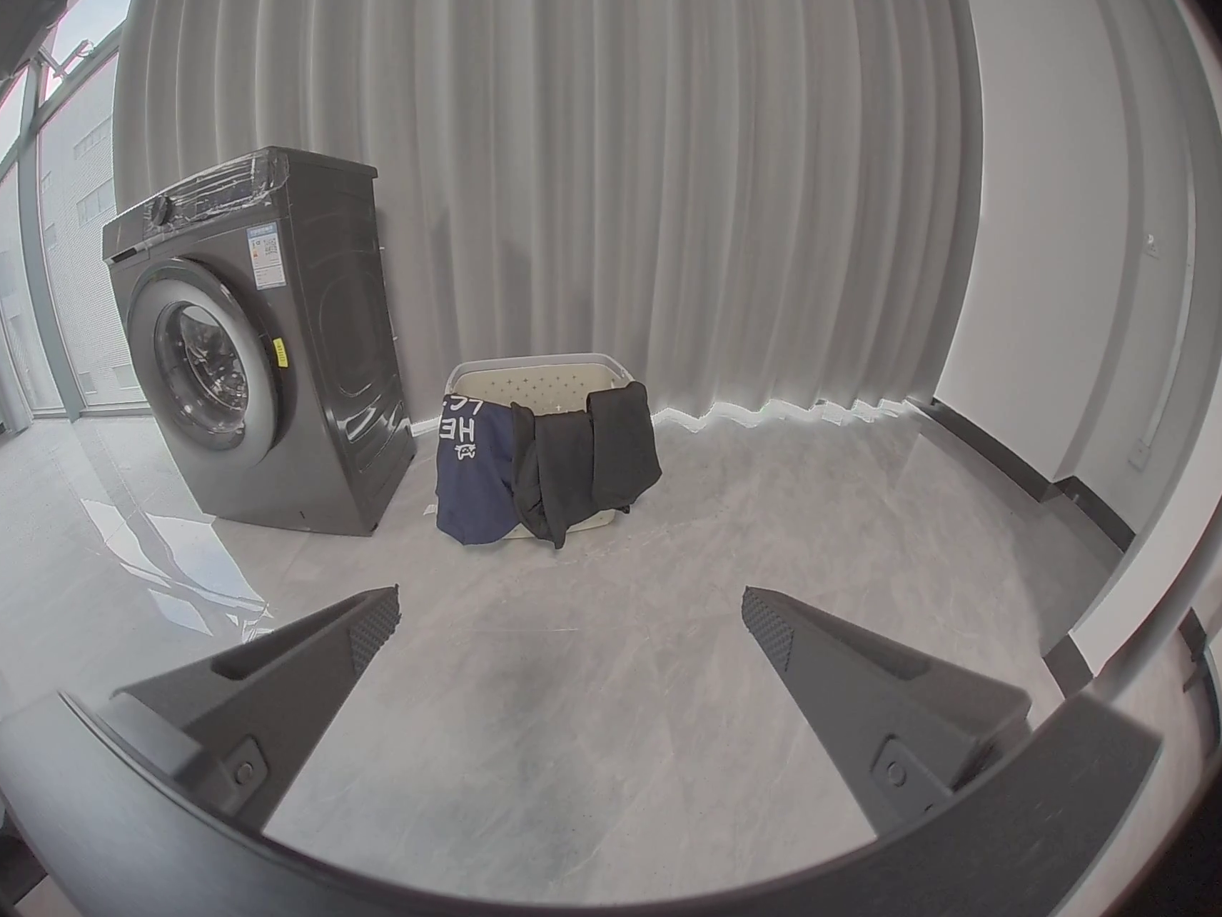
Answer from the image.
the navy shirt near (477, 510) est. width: 14 centimeters
